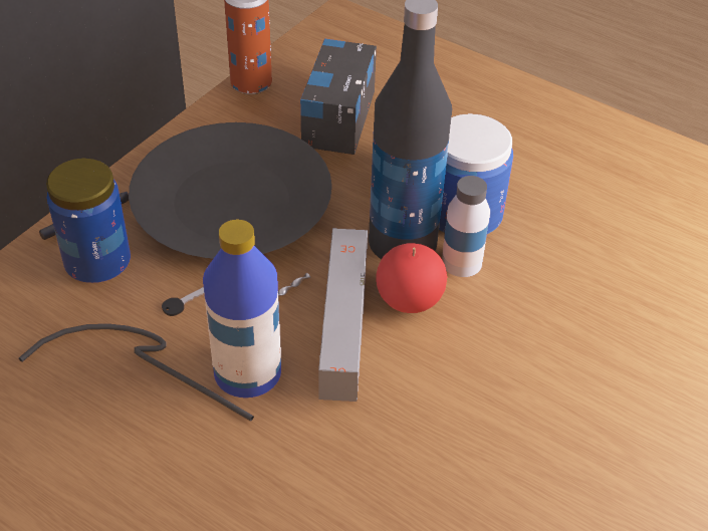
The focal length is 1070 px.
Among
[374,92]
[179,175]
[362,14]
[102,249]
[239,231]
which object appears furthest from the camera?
[362,14]

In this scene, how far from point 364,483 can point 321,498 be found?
0.041 metres

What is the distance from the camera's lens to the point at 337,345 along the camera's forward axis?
101.0 centimetres

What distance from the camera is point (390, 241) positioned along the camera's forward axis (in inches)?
44.37

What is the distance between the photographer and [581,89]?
2.527m

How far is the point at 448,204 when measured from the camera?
45.07 inches

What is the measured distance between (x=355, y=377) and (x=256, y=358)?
9.3 cm

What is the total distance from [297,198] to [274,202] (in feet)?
0.087

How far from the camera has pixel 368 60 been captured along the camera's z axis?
4.209ft

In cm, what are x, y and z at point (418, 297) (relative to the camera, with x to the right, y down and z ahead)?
(6.4, 3.2, 106.1)

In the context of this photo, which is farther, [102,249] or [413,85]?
[102,249]

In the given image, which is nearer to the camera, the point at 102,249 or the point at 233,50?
the point at 102,249

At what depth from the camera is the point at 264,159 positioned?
1.252 meters

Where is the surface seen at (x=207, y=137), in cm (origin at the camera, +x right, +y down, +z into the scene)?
(-17.3, -15.2, 126.0)

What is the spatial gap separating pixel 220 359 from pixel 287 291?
14.8 cm

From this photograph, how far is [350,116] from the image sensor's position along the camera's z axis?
1.231 metres

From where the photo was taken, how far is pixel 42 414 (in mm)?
1006
